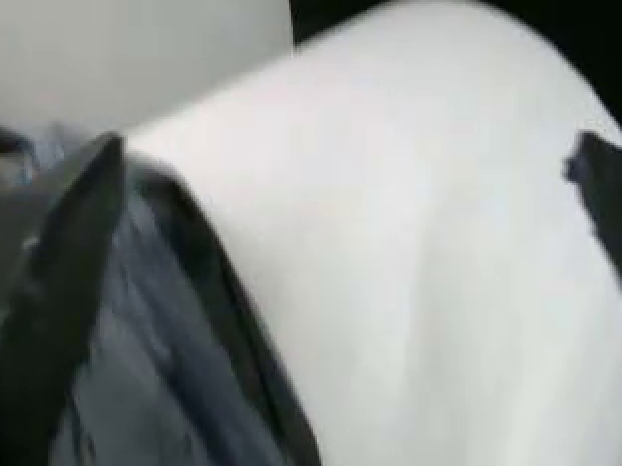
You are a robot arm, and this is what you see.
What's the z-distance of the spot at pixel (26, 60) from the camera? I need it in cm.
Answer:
I'd estimate 68.4cm.
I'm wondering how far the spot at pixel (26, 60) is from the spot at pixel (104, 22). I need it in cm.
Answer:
I get 14.5cm.
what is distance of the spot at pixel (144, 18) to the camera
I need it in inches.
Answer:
Roughly 22.3in.
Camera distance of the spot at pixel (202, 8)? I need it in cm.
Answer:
53.1cm.
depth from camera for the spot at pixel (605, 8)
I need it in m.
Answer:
0.358m, roughly.
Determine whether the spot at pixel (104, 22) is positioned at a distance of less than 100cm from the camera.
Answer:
yes
